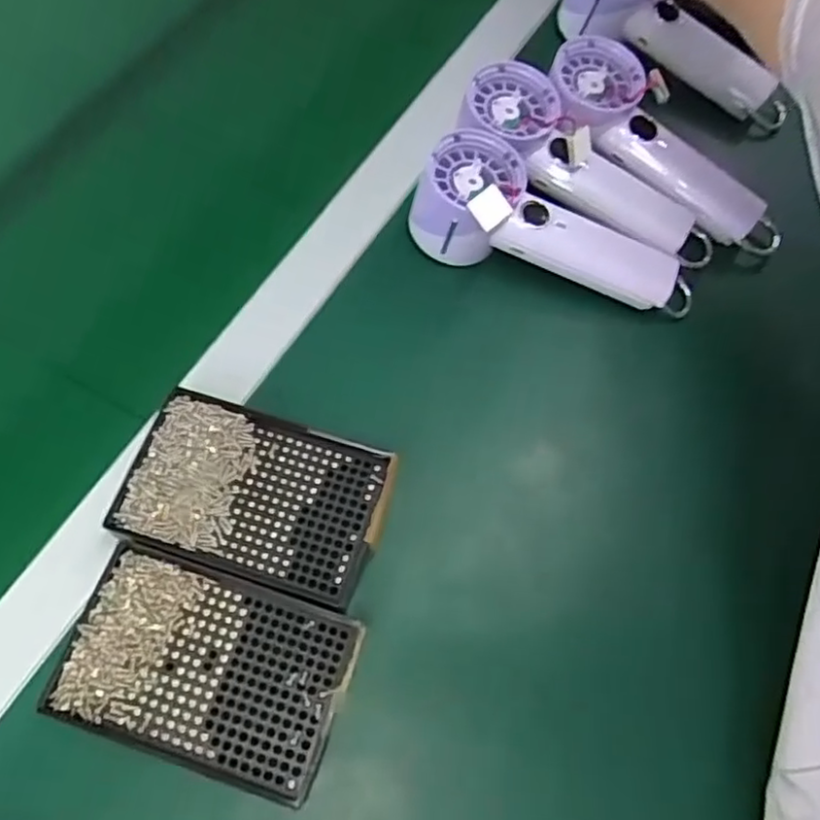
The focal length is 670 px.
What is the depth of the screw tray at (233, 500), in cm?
37.1
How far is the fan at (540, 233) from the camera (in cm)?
44.1
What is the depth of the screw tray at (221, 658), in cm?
33.7
